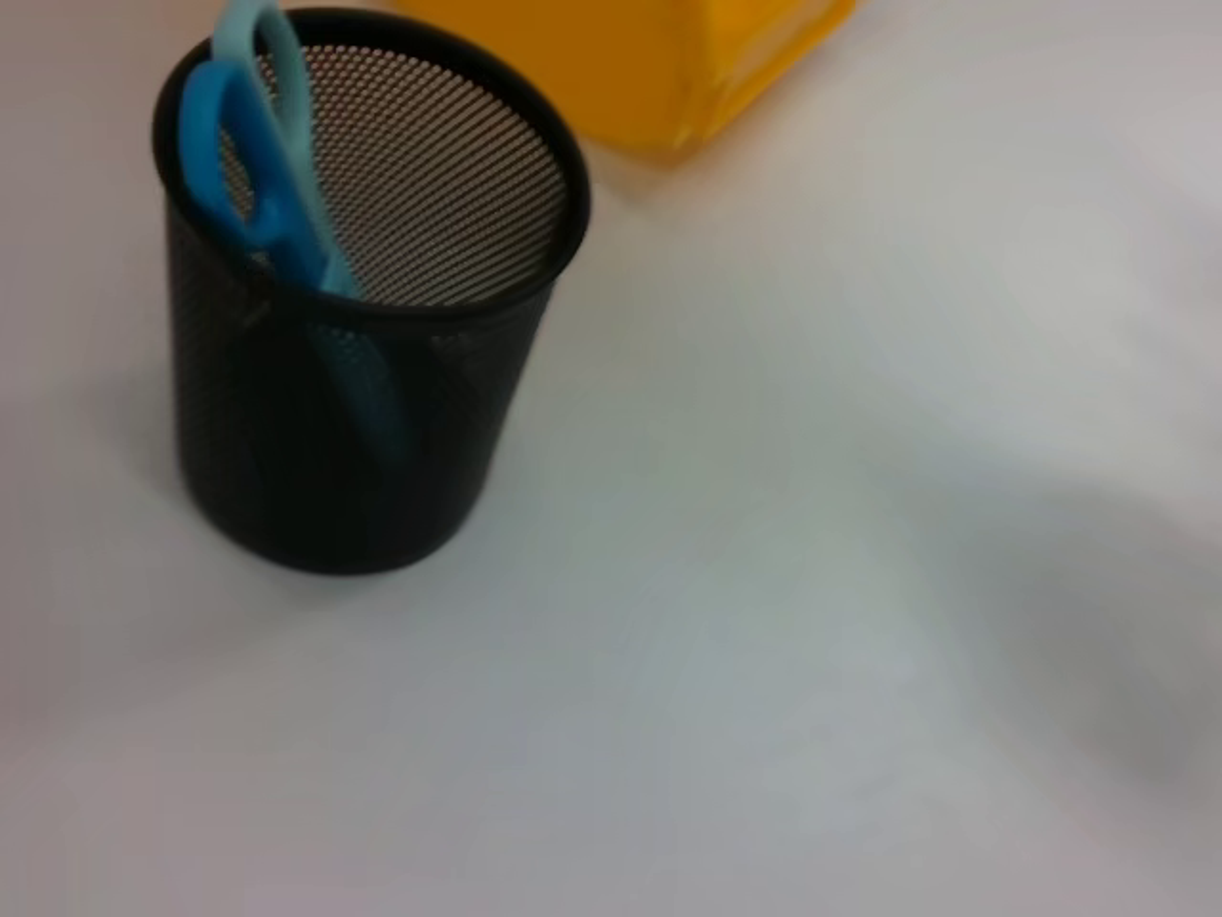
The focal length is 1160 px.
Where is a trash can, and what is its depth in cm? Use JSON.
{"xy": [650, 58], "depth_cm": 35.6}
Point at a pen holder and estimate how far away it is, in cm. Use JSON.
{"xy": [323, 440], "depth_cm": 24.6}
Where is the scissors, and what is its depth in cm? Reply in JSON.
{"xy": [256, 172], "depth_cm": 22.7}
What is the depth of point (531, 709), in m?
0.281
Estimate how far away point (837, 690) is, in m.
0.307
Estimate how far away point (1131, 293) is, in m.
0.438
